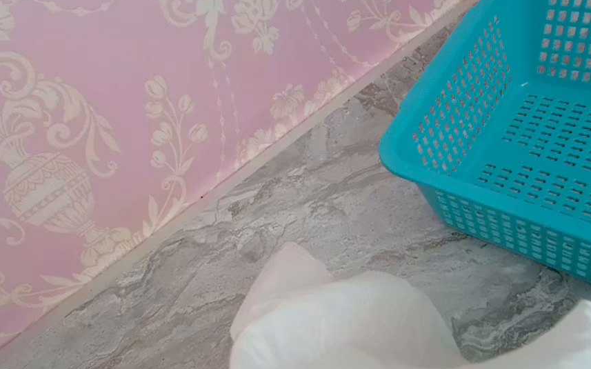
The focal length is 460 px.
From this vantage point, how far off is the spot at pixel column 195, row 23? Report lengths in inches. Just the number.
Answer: 19.3
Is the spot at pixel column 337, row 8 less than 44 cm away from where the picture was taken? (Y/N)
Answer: N
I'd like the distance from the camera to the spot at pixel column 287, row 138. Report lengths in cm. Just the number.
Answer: 60.1
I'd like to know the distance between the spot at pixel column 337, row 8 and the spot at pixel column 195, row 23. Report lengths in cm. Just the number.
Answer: 18.6
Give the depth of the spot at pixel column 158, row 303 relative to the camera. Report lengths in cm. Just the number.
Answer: 49.8
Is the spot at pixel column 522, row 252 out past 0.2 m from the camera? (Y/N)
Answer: Y
